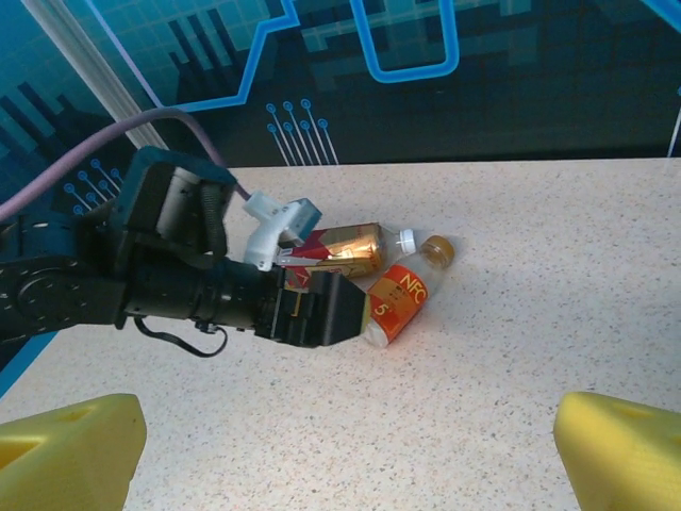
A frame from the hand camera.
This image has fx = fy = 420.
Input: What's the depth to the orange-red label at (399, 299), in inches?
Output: Around 18.2 inches
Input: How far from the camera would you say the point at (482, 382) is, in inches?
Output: Around 16.7 inches
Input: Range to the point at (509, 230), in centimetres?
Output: Around 54.3 centimetres
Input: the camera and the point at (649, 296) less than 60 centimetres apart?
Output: Yes
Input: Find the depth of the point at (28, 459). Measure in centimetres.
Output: Around 6.3 centimetres
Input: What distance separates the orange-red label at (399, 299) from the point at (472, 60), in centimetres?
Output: Around 34.1 centimetres
